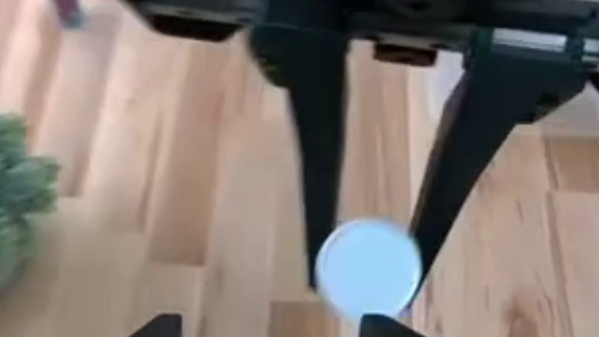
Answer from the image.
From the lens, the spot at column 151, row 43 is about 50.7 cm away.
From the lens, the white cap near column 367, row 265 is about 17.3 cm away.
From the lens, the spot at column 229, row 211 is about 43.6 cm away.
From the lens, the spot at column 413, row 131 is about 47.5 cm away.
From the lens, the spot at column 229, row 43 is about 50.9 cm away.
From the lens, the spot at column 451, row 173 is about 19.8 cm away.
